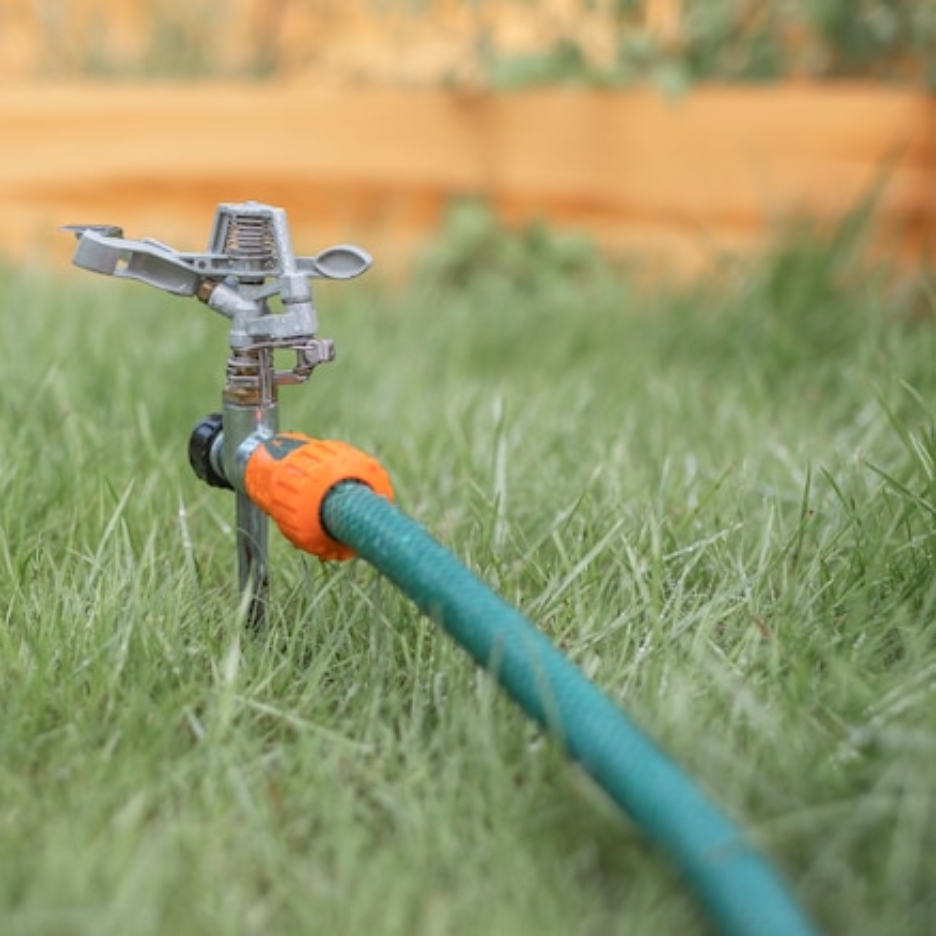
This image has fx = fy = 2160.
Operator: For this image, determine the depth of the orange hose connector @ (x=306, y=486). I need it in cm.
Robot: It's 74.0 cm away.
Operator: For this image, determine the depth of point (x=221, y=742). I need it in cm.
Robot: It's 75.0 cm away.
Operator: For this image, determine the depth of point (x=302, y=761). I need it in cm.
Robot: It's 74.2 cm away.
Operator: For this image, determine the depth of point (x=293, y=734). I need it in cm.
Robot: It's 77.0 cm away.
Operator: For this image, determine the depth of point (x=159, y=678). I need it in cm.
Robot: It's 77.8 cm away.
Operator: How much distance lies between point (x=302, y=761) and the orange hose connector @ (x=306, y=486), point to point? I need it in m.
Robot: It's about 0.095 m.
